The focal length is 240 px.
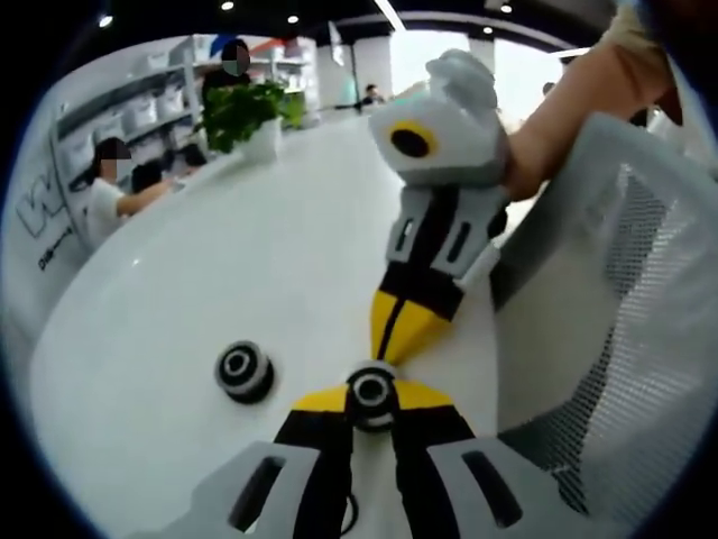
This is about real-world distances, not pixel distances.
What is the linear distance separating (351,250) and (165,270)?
0.960 ft

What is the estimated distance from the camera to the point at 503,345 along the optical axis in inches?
7.43

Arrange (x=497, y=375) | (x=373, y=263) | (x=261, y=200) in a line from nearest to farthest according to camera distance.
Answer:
(x=497, y=375)
(x=373, y=263)
(x=261, y=200)

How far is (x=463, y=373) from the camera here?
0.141 m

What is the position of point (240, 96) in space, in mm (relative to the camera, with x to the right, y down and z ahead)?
(-371, -527, 478)

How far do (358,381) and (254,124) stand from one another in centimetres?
71.9

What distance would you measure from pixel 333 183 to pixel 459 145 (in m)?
0.330

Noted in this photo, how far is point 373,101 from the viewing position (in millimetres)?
3386

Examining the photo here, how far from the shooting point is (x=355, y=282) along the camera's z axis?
21.4cm

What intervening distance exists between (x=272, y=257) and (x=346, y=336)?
5.47 inches

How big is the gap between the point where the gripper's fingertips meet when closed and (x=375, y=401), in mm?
10

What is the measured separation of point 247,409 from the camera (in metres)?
0.130

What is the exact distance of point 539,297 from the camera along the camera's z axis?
16.8 centimetres

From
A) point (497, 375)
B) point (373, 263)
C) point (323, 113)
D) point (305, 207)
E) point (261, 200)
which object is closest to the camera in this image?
point (497, 375)

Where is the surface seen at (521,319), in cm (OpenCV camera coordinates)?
(14.0, 4.0, 18.1)

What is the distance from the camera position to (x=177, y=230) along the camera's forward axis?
367mm

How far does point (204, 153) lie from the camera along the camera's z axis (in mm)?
1707

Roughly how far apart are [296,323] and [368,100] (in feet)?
14.825

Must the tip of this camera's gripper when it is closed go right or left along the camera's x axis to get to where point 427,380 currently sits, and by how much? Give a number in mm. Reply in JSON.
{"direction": "right", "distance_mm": 36}

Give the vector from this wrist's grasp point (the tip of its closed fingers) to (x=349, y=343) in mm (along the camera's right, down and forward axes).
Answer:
(-16, -10, 52)

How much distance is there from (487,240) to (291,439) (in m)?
0.127

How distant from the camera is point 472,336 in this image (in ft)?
0.529

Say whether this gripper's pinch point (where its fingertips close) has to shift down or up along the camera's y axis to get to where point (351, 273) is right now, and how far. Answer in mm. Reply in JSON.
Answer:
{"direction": "up", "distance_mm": 60}

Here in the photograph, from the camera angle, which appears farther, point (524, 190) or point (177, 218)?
point (177, 218)

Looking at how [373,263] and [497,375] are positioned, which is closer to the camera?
[497,375]

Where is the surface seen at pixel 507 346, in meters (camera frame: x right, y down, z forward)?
(0.128, 0.065, 0.184)

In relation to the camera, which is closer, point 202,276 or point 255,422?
point 255,422
